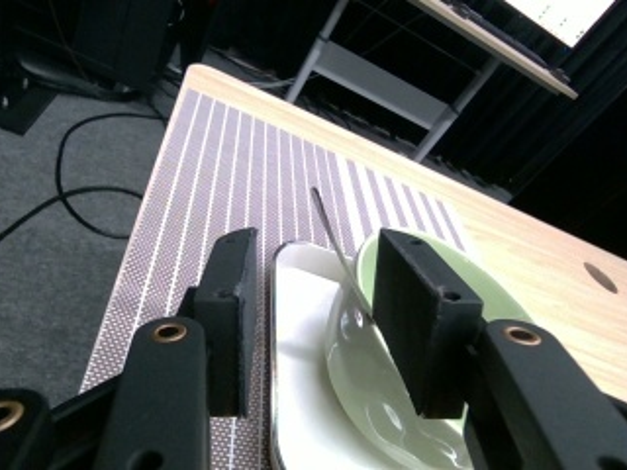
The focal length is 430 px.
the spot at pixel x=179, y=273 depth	22.4 cm.
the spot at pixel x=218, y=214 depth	27.4 cm.
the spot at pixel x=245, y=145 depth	35.1 cm.
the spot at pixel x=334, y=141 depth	44.7 cm.
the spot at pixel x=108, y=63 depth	137.6 cm.
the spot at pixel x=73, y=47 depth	131.8 cm.
